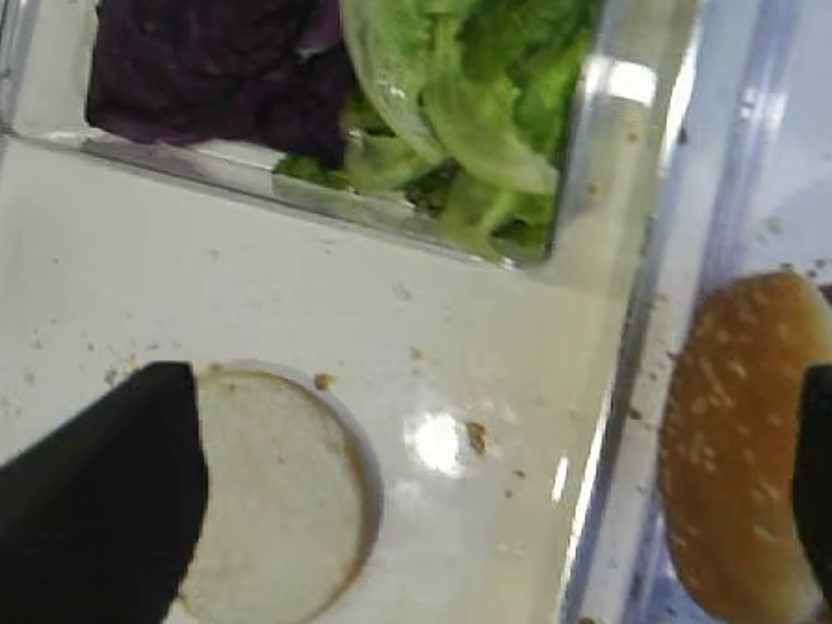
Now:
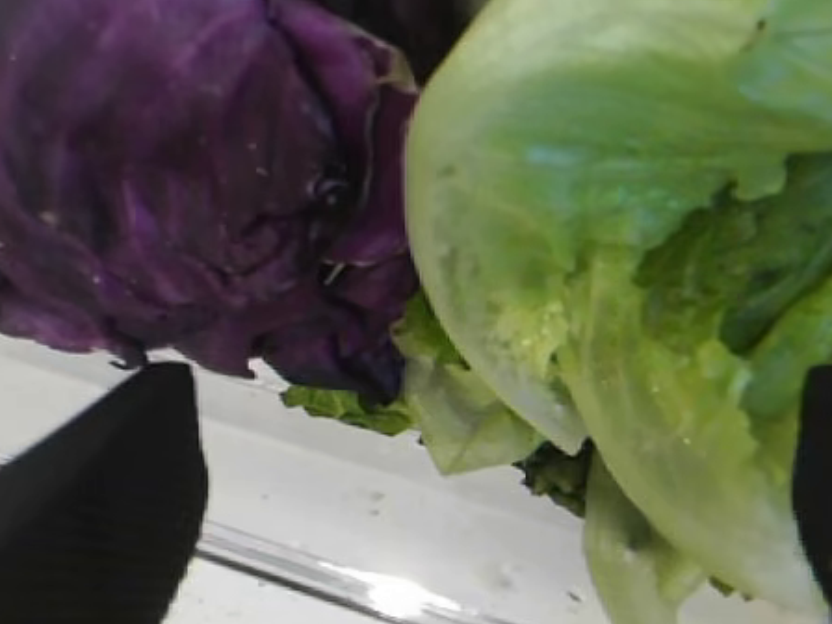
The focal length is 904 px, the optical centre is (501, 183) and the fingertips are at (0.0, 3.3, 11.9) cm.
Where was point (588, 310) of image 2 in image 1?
[436, 63]
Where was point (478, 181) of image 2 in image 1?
out of view
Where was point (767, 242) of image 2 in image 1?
[529, 28]
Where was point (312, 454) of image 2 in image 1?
[290, 216]
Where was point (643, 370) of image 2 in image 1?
[463, 91]
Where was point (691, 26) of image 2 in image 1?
out of view
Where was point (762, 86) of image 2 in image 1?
out of view
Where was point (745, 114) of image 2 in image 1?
out of view
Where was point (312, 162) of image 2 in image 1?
out of view
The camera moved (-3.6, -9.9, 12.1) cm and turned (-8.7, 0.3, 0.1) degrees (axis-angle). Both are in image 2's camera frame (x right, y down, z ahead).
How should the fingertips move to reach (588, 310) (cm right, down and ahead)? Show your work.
Match in image 1: (436, 63)
Lens distortion: small
Without the rotation = (436, 63) rotated by (8.7, -0.3, -0.1) degrees = (429, -81)
Disparity in y = -81 - 310 = -391 px
Pixels from centre = -81 - 183 = -264 px
Depth = (focal length * move down - pixels from centre * move ahead) / disparity = (904 * (-9.9) - (-264) * 12.1) / (-391) = (-8949.6 - (-3194.4)) / (-391) = -5755.2 / (-391) = 14.7 cm
Right of the camera = (x - centre x) * depth / focal length = (588 - 501) * 14.7 / 904 = 1.4 cm
Down from the camera = (y - centre y) * depth / focal length = (310 - 183) * 14.7 / 904 = 2.1 cm
Offset = (right, down, depth) - fingertips = (1.4, 2.1, 14.7) - (0.0, 3.3, 11.9) = (1.4, -1.2, 2.8) cm
Between the fingers? no
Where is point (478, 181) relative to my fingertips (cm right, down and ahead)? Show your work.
Match in image 1: out of view, so can't triangulate
Depth by eye ≈ 13.1 cm
Right of the camera = (x - centre x) * depth / focal length = (478 - 501) * 13.1 / 904 = -0.3 cm
Down from the camera = (y - centre y) * depth / focal length = (181 - 183) * 13.1 / 904 = 0.0 cm
Offset = (right, down, depth) - fingertips = (-0.3, 0.0, 13.1) - (0.0, 3.3, 11.9) = (-0.3, -3.3, 1.2) cm
Between the fingers? no
